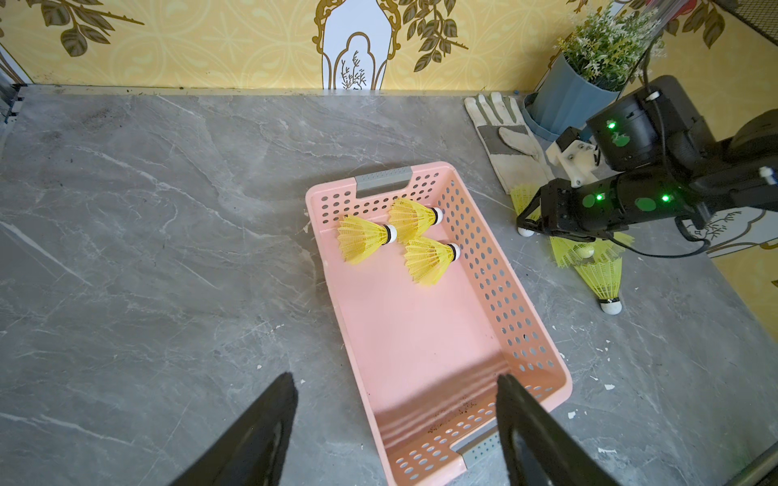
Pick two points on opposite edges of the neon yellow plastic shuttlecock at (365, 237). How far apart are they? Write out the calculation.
Actual span ≈ 5.2 cm
Edge pixels: (352, 216), (374, 251)
Apparent span = √((374 − 352)² + (251 − 216)²) = 41 px
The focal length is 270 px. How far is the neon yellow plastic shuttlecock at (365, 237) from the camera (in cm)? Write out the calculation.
Depth = focal length × actual span / apparent span = 270 × 5.2 / 41 = 34.2 cm
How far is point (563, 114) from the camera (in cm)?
55.3
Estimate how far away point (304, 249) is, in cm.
37.2
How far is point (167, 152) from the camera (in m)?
0.393
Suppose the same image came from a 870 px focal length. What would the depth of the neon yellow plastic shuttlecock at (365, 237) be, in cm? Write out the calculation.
Depth = focal length × actual span / apparent span = 870 × 5.2 / 41 = 110.3 cm
